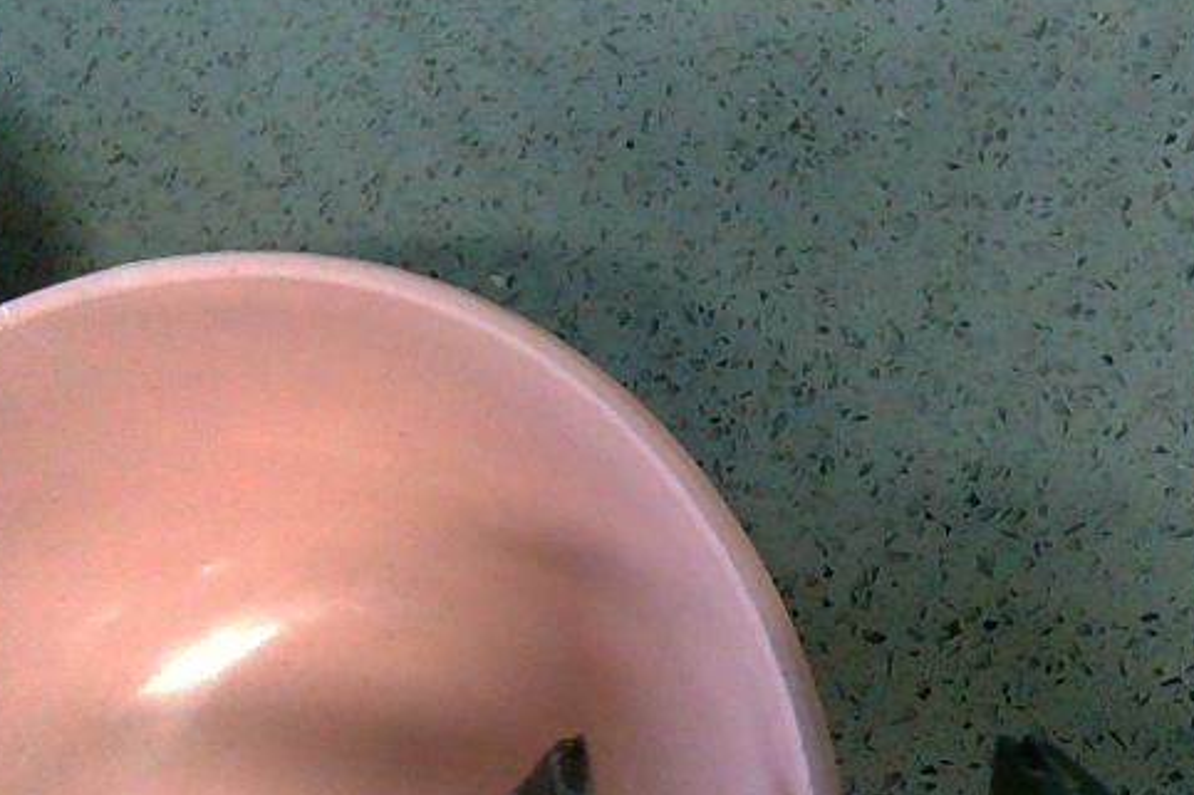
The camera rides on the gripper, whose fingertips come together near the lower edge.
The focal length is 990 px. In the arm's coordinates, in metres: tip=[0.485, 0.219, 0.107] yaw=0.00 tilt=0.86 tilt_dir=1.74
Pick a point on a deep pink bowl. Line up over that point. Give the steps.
Deep pink bowl: at (256, 679)
Where the gripper would land: (754, 760)
Offset right in the picture ≈ -0.082 m
Offset up in the picture ≈ 0.016 m
Picture right, in the arm's axes = (cos(yaw), sin(yaw)) = (cos(0.00), sin(0.00)) = (1.000, 0.000)
Picture up, in the arm's axes = (-sin(yaw), cos(yaw)) = (0.000, 1.000)
Move = offset right × picture right + offset up × picture up = -0.082 × (1.000, 0.000) + 0.016 × (0.000, 1.000) = (-0.082, 0.016) m
New position = tip + move = (0.485, 0.219) + (-0.082, 0.016) = (0.403, 0.235) m
Distance to move = √((-0.082)² + 0.016²) = 0.084 m
Lined up to begin with (within 0.02 m)? 0.084 ≥ 0.02, so no
